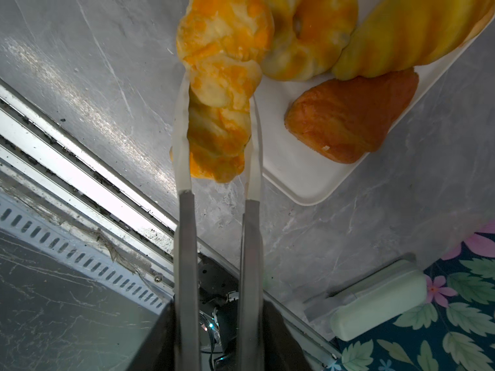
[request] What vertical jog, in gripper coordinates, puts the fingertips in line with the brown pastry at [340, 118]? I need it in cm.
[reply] The gripper should go 4.7cm up.
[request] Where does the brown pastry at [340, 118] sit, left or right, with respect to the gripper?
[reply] Right, no doubt.
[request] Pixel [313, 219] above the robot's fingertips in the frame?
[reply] Yes.
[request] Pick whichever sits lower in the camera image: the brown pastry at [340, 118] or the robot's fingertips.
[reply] In the camera image, the robot's fingertips appear lower than the brown pastry at [340, 118].
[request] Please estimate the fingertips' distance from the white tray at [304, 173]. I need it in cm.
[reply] About 23.1cm.
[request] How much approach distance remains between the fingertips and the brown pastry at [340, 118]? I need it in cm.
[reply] Roughly 16.7cm.
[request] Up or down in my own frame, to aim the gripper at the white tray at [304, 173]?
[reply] Shift down.
